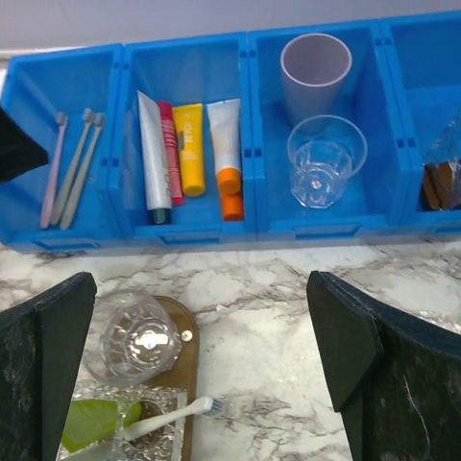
I need the length of the blue bin at (371, 206). In centimeters, please. Answer in JSON.
=> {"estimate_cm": 24.9}
Give your best guess for how wide the blue bin at (371, 206) is. In centimeters, please. Answer in JSON.
=> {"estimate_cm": 14.9}
Figure out whether the white toothbrush at (208, 402) or the blue bin at (371, 206) is nearer the camera. Answer in JSON.
=> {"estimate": "white toothbrush"}
